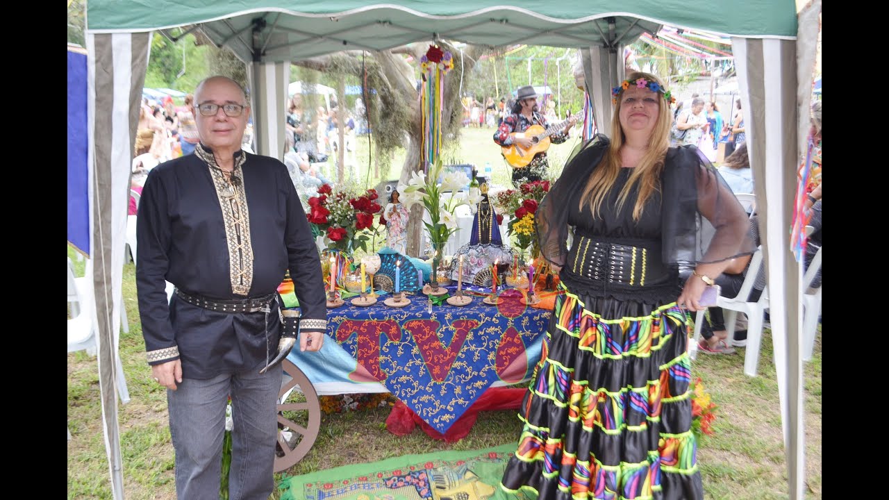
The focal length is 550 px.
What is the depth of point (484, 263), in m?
3.271
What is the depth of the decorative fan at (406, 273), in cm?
318.2
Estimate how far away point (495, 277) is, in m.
3.150
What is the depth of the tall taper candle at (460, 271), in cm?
309.4
